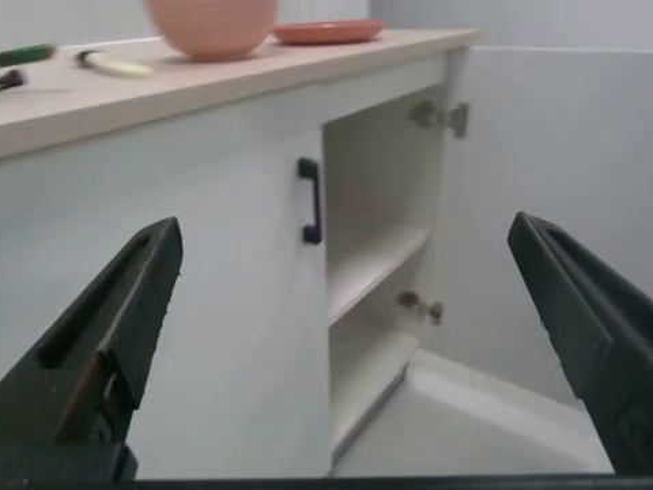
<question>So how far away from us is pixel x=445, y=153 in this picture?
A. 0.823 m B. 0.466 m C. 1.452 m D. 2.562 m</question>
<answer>A</answer>
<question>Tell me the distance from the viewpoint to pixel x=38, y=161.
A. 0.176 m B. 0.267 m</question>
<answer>B</answer>
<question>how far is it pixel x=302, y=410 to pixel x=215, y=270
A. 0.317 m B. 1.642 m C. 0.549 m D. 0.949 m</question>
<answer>A</answer>
